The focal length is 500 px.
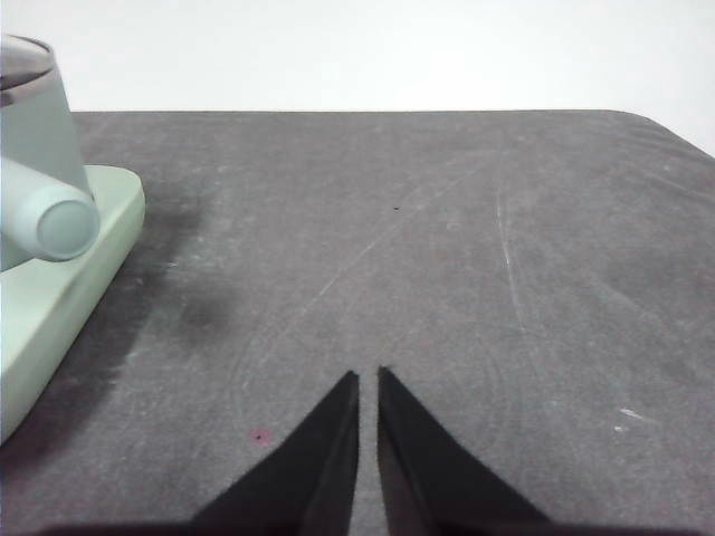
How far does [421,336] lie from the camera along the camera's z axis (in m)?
0.312

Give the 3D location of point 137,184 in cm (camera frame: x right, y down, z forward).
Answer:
(-16.1, -5.8, 35.8)

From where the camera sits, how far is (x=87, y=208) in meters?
0.203

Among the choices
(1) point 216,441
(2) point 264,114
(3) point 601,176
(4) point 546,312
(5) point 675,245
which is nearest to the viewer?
(1) point 216,441

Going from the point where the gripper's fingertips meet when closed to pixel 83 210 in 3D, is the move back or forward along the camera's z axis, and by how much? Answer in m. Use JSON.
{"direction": "forward", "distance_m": 0.077}

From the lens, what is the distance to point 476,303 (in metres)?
0.342

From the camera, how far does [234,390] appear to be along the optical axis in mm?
272

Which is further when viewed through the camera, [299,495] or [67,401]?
[67,401]

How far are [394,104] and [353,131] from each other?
100 mm

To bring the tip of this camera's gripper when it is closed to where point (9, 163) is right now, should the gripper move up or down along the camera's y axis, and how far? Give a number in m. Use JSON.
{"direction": "up", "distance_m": 0.074}

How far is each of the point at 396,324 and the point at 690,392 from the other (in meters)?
0.169

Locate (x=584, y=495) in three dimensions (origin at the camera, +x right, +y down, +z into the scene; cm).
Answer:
(9.8, 10.3, 22.8)

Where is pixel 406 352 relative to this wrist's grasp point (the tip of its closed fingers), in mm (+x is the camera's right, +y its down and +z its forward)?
(23, 22, 177)

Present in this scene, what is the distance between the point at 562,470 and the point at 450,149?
1.372ft

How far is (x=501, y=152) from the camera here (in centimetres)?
57.9

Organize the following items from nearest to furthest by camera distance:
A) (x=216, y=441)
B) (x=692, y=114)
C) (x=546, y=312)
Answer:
(x=216, y=441)
(x=546, y=312)
(x=692, y=114)

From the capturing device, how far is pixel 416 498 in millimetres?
76

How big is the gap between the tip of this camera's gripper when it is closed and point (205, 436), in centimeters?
15.8

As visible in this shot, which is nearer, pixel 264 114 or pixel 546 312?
pixel 546 312

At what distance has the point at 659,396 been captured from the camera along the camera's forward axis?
27.7 centimetres

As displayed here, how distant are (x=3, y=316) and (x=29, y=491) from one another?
8.0cm

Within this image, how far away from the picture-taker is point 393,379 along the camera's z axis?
11.5 cm

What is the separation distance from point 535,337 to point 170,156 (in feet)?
1.377

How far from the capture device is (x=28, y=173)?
0.205m

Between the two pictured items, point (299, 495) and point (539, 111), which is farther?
point (539, 111)

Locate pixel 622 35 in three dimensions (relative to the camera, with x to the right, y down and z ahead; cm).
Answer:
(33.3, -30.1, 65.6)

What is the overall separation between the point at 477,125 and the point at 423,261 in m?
0.346
